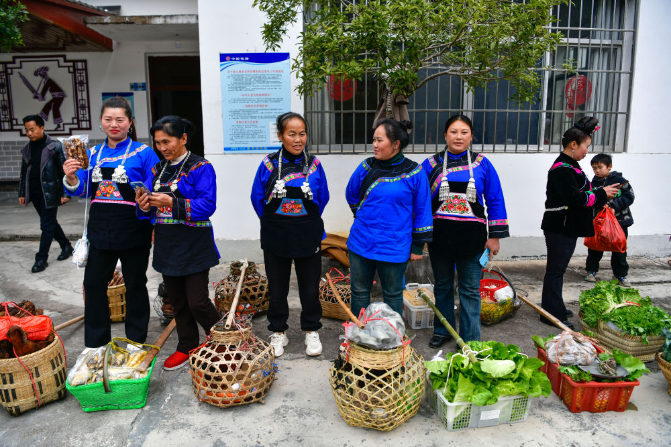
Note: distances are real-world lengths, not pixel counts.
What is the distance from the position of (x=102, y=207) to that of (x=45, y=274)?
9.89 ft

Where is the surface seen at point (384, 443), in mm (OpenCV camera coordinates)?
(255, 1154, 2480)

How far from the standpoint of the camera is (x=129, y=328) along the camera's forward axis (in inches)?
134

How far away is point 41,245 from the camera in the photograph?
546cm

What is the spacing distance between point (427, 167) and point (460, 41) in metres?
1.29

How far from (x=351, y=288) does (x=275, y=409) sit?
96 centimetres

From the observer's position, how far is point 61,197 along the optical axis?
5539mm

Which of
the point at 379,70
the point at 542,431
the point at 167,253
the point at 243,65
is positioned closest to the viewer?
the point at 542,431

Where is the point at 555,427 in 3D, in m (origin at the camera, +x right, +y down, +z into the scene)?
(1.21, 1.12, 2.60)

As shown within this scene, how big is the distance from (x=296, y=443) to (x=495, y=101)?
4.82m

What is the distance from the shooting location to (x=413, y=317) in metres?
3.85

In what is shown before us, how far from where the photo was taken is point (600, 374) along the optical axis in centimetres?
269

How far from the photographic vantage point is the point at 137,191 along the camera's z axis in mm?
2781

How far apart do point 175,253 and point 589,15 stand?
5.78 meters

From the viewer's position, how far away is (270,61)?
5.25 meters

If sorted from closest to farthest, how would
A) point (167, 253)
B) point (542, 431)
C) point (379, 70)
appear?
point (542, 431) < point (167, 253) < point (379, 70)

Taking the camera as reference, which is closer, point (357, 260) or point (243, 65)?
point (357, 260)

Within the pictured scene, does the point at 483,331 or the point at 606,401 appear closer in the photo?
the point at 606,401

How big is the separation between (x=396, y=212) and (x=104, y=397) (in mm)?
2040

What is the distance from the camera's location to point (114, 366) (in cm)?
274

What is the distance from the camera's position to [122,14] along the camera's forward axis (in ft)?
26.0

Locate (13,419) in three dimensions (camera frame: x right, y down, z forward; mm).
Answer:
(-1820, 1112, 2676)
